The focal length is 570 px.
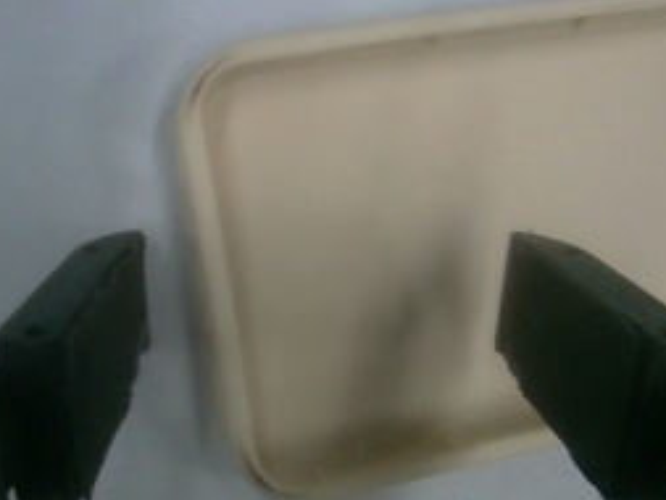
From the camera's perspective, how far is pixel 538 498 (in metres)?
0.127

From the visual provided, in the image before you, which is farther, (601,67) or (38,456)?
(601,67)

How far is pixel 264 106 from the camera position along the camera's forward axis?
0.346ft

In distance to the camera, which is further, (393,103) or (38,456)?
(393,103)

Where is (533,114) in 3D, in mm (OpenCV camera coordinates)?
(40, -27, 118)

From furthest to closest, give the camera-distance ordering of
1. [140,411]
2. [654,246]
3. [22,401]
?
1. [654,246]
2. [140,411]
3. [22,401]

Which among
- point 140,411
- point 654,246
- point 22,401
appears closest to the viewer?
point 22,401

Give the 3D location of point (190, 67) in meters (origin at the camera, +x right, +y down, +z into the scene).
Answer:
(-0.026, -0.034, 0.102)

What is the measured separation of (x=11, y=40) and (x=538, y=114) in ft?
0.331

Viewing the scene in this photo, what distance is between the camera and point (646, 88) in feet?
0.408

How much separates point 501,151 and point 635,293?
0.156 feet

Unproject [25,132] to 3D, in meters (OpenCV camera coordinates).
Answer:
(-0.055, -0.021, 0.096)

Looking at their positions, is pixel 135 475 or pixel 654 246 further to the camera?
pixel 654 246

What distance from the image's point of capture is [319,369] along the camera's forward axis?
112 mm

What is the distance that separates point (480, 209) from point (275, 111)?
45mm

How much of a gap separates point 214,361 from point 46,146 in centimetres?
5.0

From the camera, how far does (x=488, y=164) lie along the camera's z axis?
0.117 m

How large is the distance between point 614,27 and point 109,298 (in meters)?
0.113

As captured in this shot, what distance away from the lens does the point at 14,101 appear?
0.095 m

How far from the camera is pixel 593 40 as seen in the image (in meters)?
0.121

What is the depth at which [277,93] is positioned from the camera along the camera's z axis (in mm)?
106

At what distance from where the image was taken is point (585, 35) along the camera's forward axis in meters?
0.120

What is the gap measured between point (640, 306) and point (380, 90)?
0.060m
